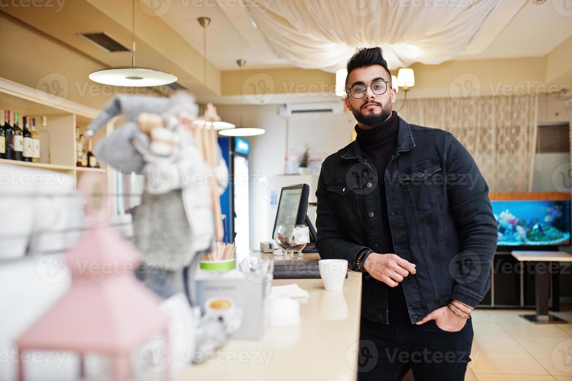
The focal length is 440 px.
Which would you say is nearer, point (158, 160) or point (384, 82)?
point (158, 160)

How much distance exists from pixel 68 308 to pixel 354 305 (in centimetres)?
75

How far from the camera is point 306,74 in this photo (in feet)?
20.9

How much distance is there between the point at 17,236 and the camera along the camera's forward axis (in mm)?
591

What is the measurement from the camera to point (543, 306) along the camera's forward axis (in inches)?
186

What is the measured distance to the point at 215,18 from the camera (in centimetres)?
444

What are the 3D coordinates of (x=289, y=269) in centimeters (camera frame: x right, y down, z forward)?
(1, 28, 154)

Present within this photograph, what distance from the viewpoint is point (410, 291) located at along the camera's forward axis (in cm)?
160

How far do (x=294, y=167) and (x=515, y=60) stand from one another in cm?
358

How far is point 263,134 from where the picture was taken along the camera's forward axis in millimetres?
7613

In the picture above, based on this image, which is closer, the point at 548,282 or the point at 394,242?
the point at 394,242

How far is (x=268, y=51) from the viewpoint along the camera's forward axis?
5.58 m

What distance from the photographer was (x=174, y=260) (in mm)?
671

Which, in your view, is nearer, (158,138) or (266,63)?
(158,138)

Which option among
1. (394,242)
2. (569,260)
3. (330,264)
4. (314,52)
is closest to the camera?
(330,264)

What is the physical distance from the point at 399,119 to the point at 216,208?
1.25 m

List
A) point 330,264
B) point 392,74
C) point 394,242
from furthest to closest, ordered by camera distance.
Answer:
1. point 392,74
2. point 394,242
3. point 330,264

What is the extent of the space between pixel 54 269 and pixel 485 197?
1.45m

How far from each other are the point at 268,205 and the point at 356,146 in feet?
19.0

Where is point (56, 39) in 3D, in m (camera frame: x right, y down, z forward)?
(-2.08, -1.36, 3.98)

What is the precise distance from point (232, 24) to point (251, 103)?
2.66m

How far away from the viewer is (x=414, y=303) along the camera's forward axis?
5.21ft

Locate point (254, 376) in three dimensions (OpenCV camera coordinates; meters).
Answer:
(-0.05, 0.28, 0.67)
